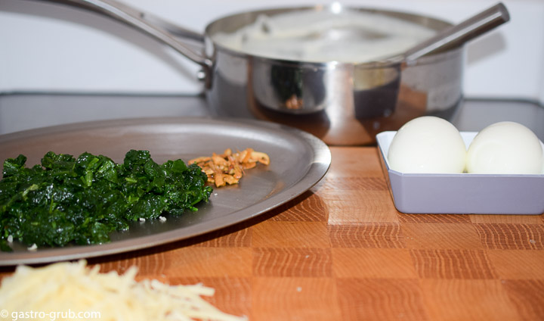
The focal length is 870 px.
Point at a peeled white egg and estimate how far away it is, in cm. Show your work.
Position in the image: (428, 148)
Edge pixels: (389, 148), (465, 147)
Size in pixels = √((465 - 389)² + (148 - 147)²) = 76 px
Real size ≈ 4.5 cm
Depth = focal length · real size / size in pixels = 870 · 4.5 / 76 = 51.5 cm
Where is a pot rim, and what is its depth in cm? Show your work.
Position in the image: (329, 7)
Edge pixels: (204, 35), (462, 46)
Size in pixels = √((462 - 204)² + (46 - 35)²) = 258 px
Real size ≈ 20.0 cm
Depth = focal length · real size / size in pixels = 870 · 20.0 / 258 = 67.4 cm
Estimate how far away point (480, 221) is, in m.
0.516
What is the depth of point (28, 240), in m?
0.474
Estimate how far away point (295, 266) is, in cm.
47.8
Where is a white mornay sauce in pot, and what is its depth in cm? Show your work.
Position in the image: (326, 37)
Edge pixels: (212, 37), (434, 32)
Size in pixels = √((434 - 212)² + (37 - 32)²) = 222 px
Real size ≈ 17.5 cm
Depth = focal length · real size / size in pixels = 870 · 17.5 / 222 = 68.6 cm
